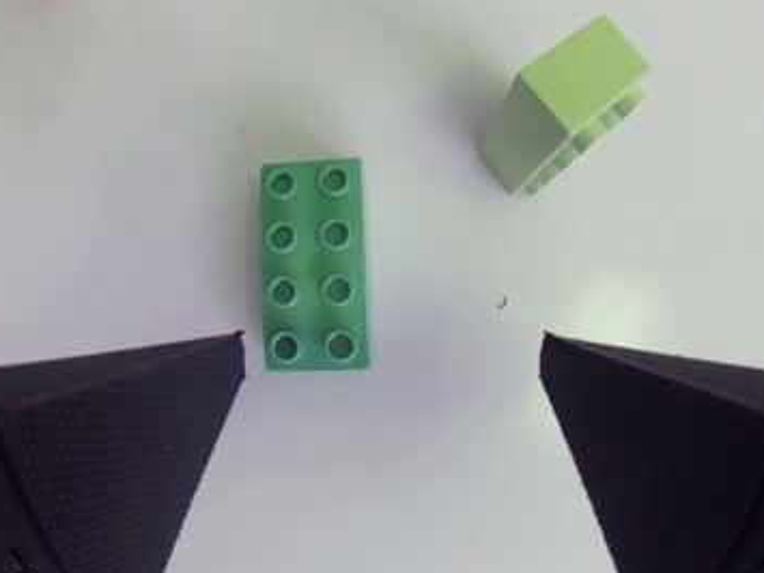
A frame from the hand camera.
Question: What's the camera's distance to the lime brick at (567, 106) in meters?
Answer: Roughly 0.103 metres

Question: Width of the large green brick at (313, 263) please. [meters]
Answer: Roughly 0.031 metres

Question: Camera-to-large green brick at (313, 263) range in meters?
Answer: Roughly 0.140 metres

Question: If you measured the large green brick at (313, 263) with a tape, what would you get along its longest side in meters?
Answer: Roughly 0.061 metres

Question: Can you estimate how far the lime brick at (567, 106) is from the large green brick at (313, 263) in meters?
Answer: Roughly 0.082 metres

